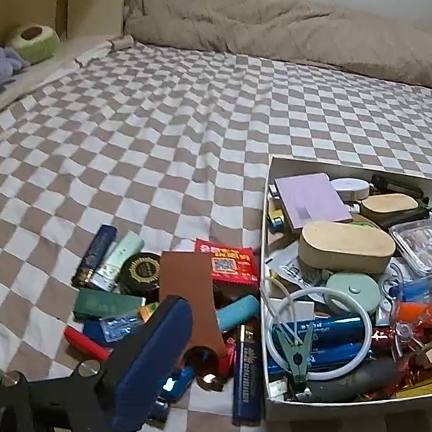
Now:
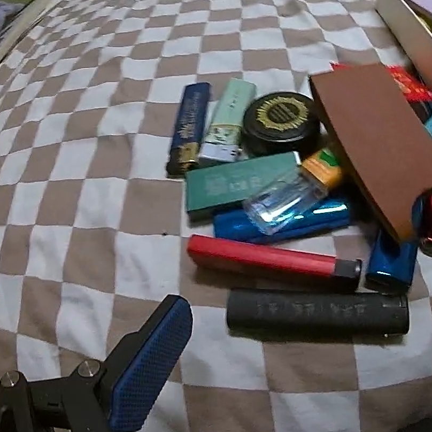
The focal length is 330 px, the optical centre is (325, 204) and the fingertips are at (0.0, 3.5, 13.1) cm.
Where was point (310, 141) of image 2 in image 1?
[154, 294]
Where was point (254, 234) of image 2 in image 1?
[100, 338]
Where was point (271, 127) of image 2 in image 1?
[134, 277]
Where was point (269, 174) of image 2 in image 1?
[122, 307]
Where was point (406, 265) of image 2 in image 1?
[179, 387]
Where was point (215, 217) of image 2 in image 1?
[86, 321]
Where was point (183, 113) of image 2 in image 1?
[92, 245]
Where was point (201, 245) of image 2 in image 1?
[71, 333]
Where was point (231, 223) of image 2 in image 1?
[92, 327]
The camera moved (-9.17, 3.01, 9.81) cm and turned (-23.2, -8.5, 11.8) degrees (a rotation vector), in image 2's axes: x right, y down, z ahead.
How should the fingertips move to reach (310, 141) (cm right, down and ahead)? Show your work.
In image 1: (154, 294)
Lens distortion: too large to triangulate
Depth by eye ≈ 19.0 cm
Right of the camera = (x - centre x) * depth / focal length = (310 - 325) * 19.0 / 330 = -0.9 cm
Down from the camera = (y - centre y) * depth / focal length = (141 - 204) * 19.0 / 330 = -3.6 cm
From the fingertips = (right, down, depth) - fingertips = (-0.9, -3.6, 19.0) - (0.0, 3.5, 13.1) = (-0.9, -7.1, 5.9) cm
Between the fingers? no
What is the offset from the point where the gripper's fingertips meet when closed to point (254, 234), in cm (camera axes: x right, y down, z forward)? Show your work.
In image 1: (100, 338)
Lens distortion: too large to triangulate
Depth by eye ≈ 15.4 cm
Right of the camera = (x - centre x) * depth / focal length = (254 - 325) * 15.4 / 330 = -3.3 cm
Down from the camera = (y - centre y) * depth / focal length = (234 - 204) * 15.4 / 330 = 1.4 cm
From the fingertips = (right, down, depth) - fingertips = (-3.3, 1.4, 15.4) - (0.0, 3.5, 13.1) = (-3.3, -2.1, 2.3) cm
Between the fingers? no
